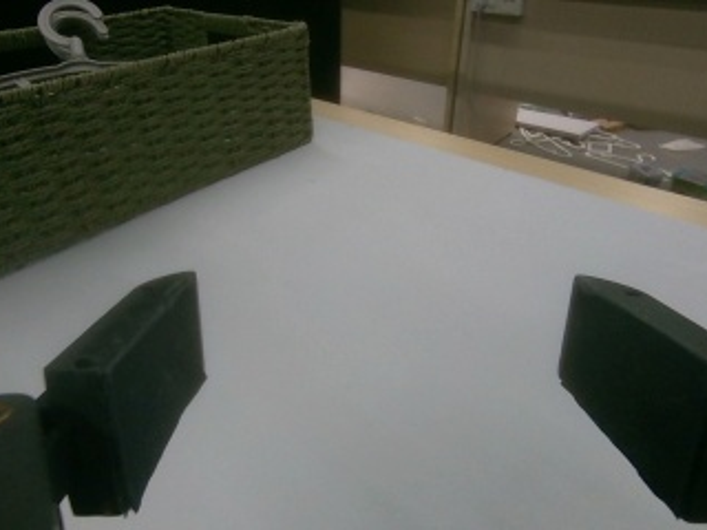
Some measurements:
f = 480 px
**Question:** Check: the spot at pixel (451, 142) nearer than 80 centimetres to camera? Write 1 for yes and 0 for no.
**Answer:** 1

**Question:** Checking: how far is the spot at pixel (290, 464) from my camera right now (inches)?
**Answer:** 8.7 inches

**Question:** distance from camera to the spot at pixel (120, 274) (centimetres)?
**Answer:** 34.0 centimetres

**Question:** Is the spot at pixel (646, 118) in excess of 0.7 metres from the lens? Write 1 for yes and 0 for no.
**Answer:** 1

